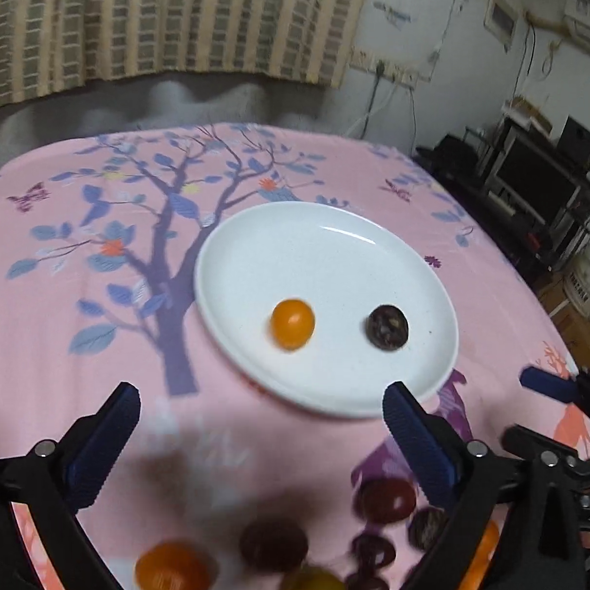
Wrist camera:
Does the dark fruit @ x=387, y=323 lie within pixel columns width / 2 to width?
Yes

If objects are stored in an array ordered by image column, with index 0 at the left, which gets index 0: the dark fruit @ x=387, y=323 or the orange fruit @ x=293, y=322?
The orange fruit

